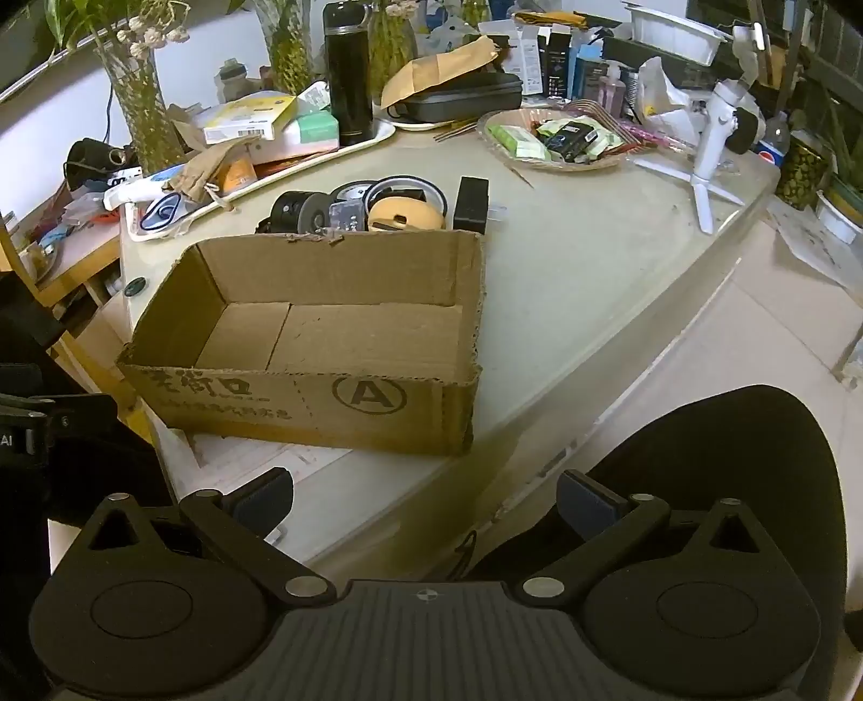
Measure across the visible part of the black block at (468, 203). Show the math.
Physical span ≈ 2.9 cm
Edge pixels: (455, 202), (488, 207)
Apparent span = √((488 - 455)² + (207 - 202)²) = 33 px
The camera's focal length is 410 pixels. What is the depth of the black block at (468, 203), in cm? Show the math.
Distance = focal length × physical span / apparent span = 410 × 2.9 / 33 = 36.0 cm
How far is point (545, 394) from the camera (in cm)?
28.9
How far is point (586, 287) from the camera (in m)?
0.35
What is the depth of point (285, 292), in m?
0.32
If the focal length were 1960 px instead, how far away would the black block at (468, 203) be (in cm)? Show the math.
Distance = focal length × physical span / apparent span = 1960 × 2.9 / 33 = 172.2 cm
